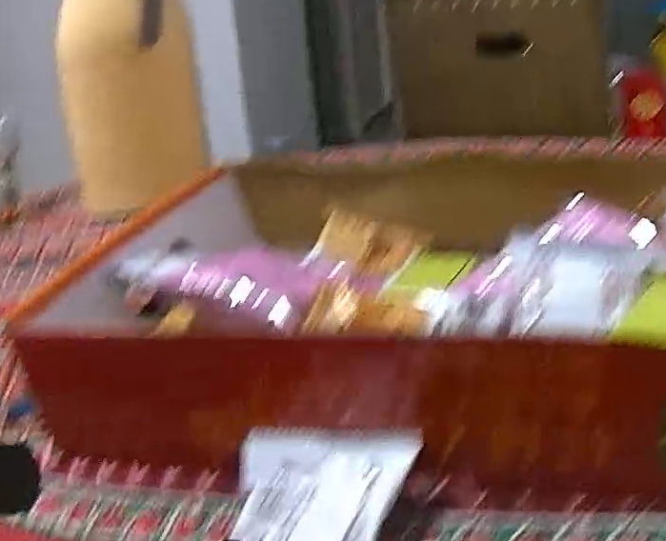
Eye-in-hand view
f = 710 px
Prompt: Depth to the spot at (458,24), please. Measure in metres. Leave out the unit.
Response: 1.186

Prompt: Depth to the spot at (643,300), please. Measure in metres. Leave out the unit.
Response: 0.207

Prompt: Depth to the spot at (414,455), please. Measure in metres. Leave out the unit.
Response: 0.233

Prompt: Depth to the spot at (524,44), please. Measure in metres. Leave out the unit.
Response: 1.179

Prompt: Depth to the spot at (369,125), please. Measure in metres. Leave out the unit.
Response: 4.643

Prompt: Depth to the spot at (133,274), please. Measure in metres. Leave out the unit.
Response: 0.355

